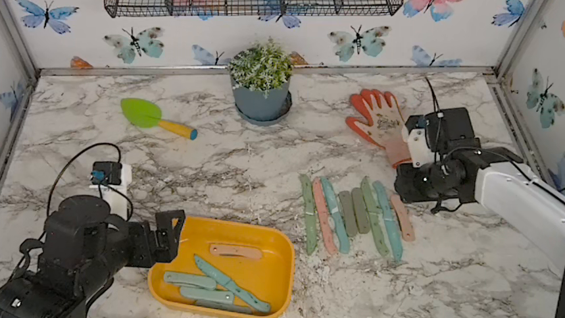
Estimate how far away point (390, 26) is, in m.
1.197
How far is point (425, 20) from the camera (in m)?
1.168
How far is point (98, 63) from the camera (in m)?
1.266
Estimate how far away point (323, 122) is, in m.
1.133
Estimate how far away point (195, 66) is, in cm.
127.6
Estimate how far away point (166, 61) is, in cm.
126.2
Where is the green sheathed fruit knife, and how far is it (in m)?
(306, 179), 1.037 m
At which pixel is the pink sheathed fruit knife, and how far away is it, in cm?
(319, 197), 100.2 cm
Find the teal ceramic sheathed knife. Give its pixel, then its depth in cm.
(331, 199), 100.2 cm
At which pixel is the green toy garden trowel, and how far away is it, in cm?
(144, 113), 115.5 cm
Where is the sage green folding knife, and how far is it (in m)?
(345, 202), 1.001 m
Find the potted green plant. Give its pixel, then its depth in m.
(261, 73), 1.012 m
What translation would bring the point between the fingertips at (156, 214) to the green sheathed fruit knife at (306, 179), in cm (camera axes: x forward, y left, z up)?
28.1, -26.6, 2.0
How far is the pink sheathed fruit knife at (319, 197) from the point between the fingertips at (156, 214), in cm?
37.9
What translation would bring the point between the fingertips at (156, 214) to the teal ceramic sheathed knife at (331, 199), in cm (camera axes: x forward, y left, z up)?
24.6, -31.1, -1.7
